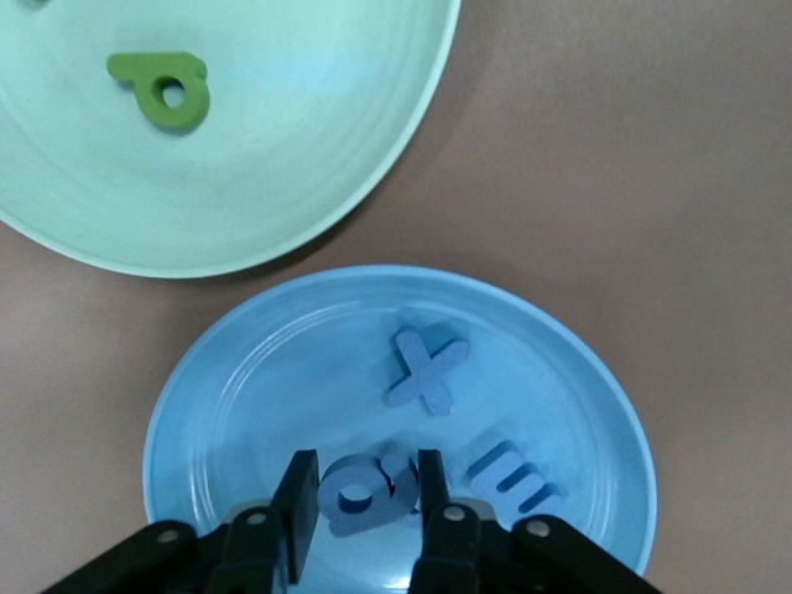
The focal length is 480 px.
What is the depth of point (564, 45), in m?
0.166
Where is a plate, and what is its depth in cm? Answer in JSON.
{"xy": [298, 370], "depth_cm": 18.2}
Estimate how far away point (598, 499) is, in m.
0.183
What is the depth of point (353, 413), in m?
0.186
